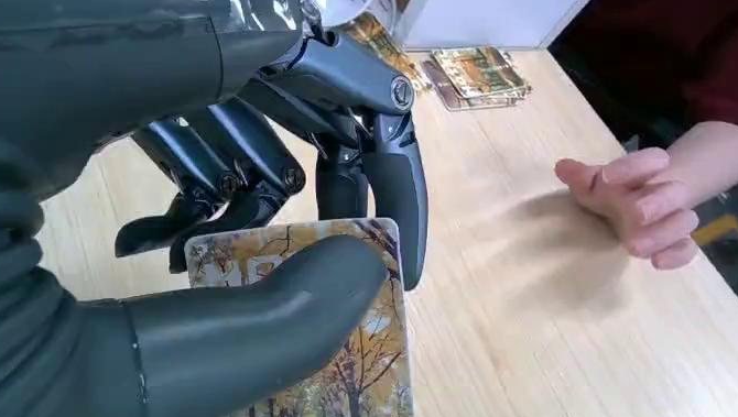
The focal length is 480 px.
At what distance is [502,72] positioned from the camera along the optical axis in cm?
43.4

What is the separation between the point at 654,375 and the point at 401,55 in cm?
29.8

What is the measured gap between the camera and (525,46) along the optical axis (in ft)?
1.602

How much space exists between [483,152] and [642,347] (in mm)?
180

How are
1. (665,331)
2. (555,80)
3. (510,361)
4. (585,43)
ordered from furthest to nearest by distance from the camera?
(585,43), (555,80), (665,331), (510,361)

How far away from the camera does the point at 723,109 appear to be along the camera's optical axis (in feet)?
1.437

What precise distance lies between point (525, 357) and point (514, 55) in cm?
30.2

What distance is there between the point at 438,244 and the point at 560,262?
0.342 feet

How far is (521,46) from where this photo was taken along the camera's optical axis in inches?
19.02

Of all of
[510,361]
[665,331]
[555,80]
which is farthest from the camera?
[555,80]

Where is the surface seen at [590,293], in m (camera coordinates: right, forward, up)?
(0.160, 0.347, -0.061)

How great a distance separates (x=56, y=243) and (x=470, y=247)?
23.4cm

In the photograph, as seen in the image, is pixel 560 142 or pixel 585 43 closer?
pixel 560 142

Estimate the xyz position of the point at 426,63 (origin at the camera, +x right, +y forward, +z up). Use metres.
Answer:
(0.048, 0.394, 0.120)

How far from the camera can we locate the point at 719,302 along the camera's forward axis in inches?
16.24

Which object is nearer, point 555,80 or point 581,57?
point 555,80

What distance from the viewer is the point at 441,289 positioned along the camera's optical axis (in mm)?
291

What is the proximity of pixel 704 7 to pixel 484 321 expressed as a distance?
453 millimetres

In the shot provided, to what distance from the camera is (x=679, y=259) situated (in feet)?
1.039

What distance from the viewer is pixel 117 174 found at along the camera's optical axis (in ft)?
0.789

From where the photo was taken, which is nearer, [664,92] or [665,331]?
[665,331]

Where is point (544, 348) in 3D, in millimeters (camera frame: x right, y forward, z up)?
(110, 302, -87)

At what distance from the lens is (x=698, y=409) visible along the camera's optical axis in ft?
1.095
